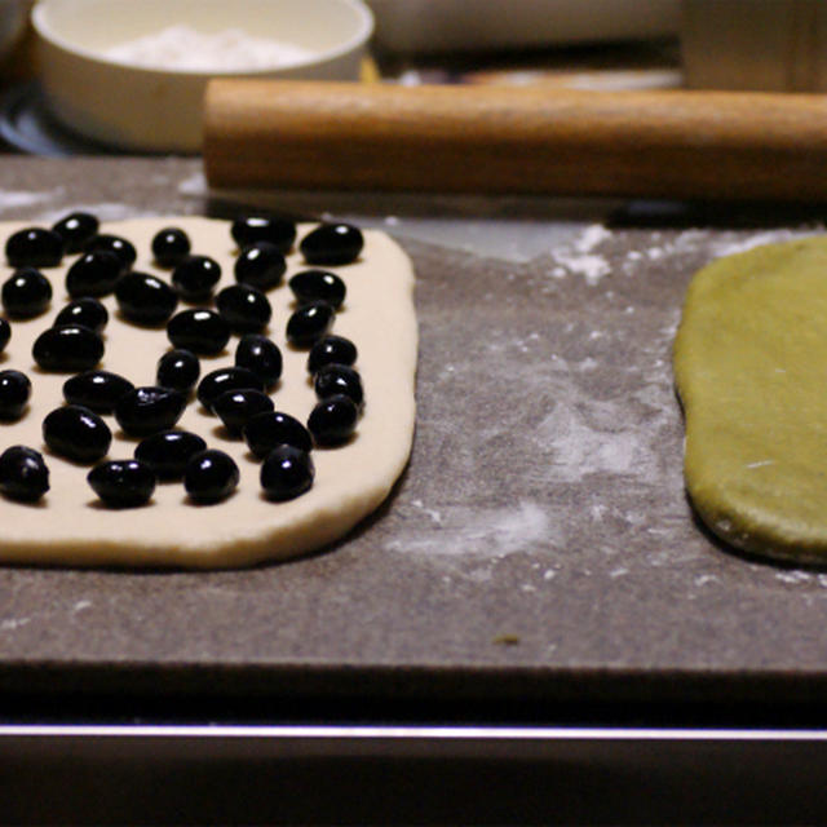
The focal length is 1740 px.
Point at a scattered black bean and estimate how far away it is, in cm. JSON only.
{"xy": [96, 390], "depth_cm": 39.8}
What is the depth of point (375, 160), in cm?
49.8
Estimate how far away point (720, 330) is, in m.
0.437
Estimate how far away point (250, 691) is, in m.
0.356
